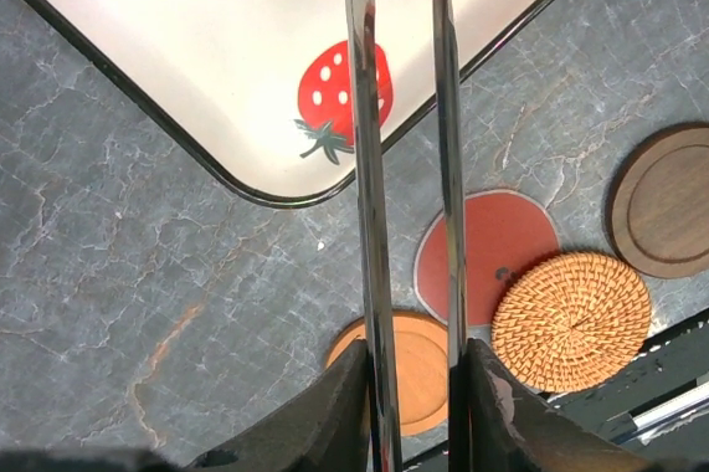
fingertip distance (the white strawberry-print tray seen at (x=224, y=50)) = 18.7 centimetres.
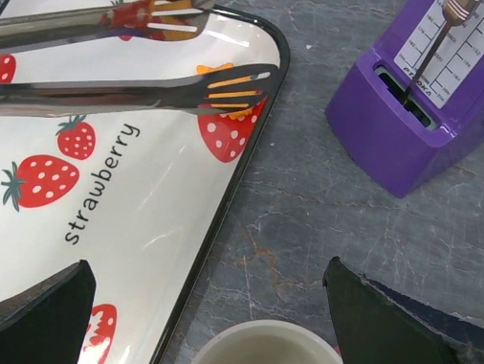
fingertip distance (the strawberry tray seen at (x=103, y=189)) = 20.1 centimetres.
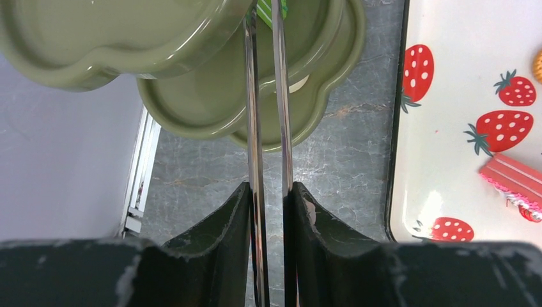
fingertip distance (the white strawberry-print tray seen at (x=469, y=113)) = 28.7 centimetres.
